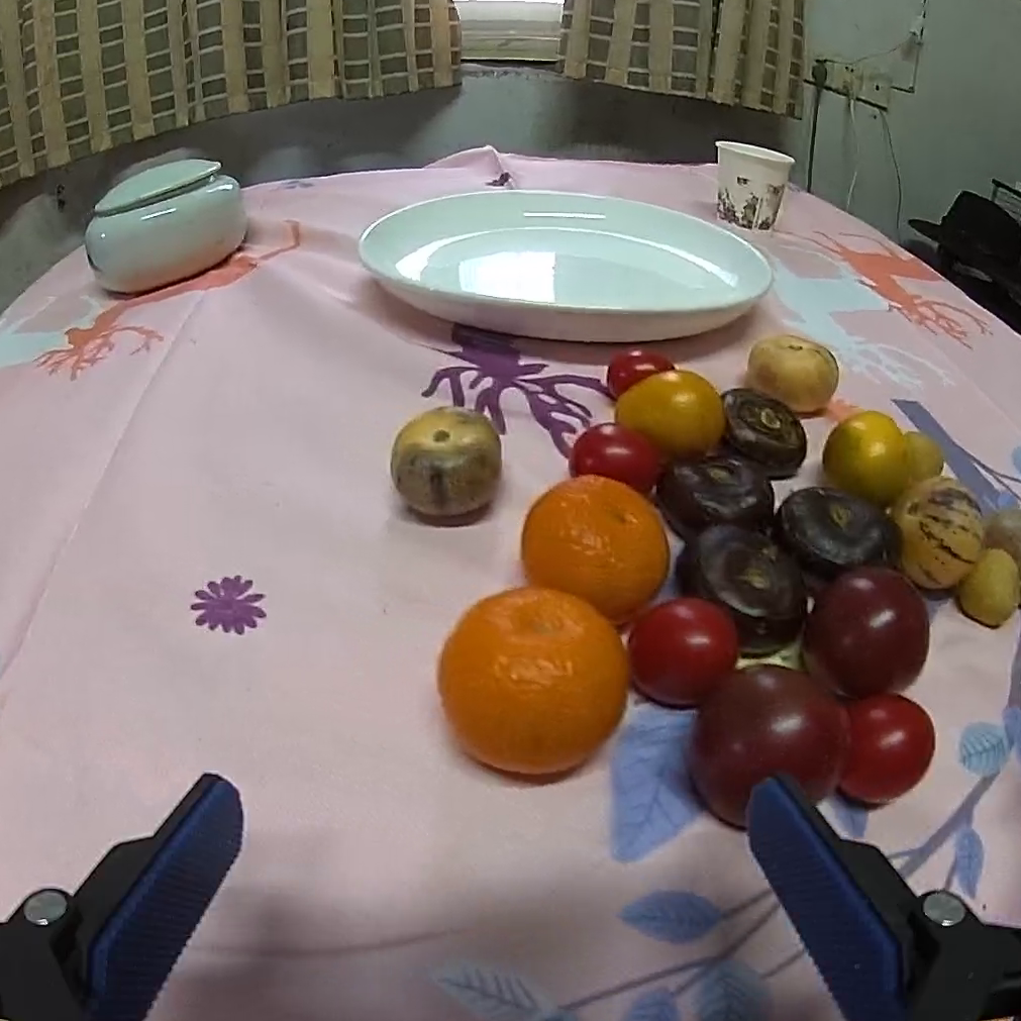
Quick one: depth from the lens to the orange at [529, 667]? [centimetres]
~13.5 centimetres
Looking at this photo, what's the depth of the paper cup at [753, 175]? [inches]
~15.8 inches
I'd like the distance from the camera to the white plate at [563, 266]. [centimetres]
~36.4 centimetres
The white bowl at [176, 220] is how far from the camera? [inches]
~13.8 inches
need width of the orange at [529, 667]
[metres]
~0.045 metres
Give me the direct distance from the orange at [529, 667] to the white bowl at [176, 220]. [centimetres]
~43.8 centimetres
